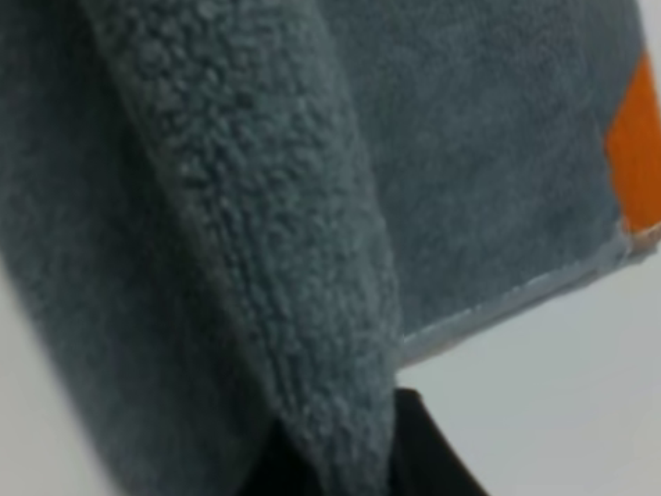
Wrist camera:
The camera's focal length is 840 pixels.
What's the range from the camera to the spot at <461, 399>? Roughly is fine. Close to 247 millimeters.
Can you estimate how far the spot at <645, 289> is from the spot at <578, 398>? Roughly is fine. Somewhere around 38 millimeters.
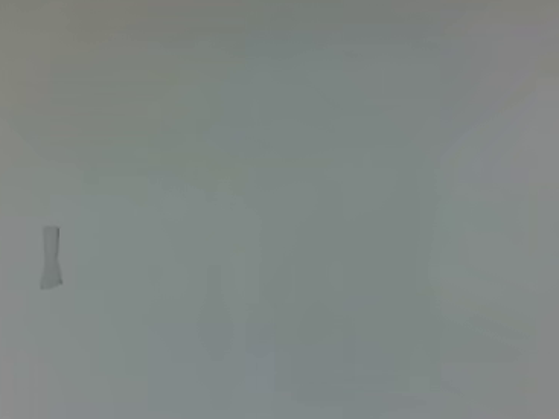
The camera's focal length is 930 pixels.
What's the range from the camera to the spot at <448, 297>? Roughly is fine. Close to 440 millimeters.
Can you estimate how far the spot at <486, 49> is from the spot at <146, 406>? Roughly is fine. Somewhere around 294 millimeters.
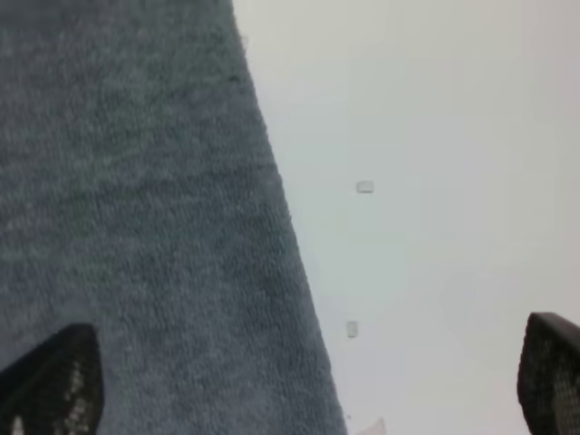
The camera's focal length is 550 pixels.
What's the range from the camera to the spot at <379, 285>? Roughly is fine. Close to 255 millimeters.
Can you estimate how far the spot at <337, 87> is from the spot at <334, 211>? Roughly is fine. Somewhere around 57 millimeters.
